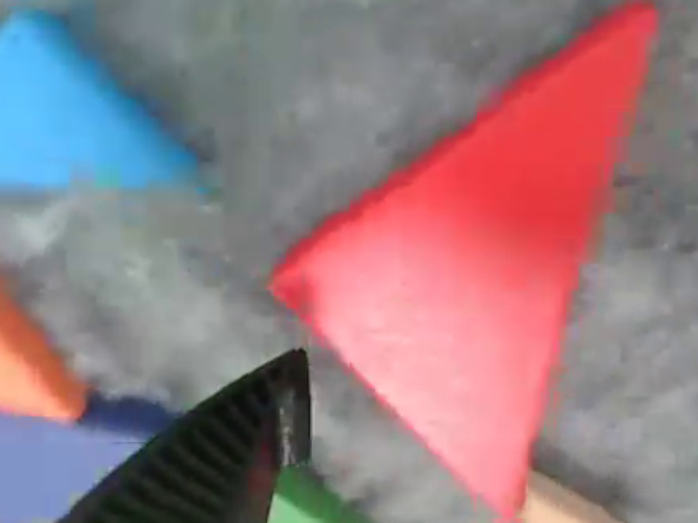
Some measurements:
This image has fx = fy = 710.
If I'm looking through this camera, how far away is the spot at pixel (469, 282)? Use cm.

Around 11.5 centimeters.

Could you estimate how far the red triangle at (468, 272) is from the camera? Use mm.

It's roughly 114 millimeters from the lens.

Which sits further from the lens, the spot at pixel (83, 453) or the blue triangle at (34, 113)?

My answer is the spot at pixel (83, 453).

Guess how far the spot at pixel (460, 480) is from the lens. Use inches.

Estimated at 5.7 inches.

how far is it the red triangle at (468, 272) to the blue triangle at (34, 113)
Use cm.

That's roughly 6.9 centimeters.

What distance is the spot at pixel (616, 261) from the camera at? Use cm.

About 12.1 centimeters from the camera.

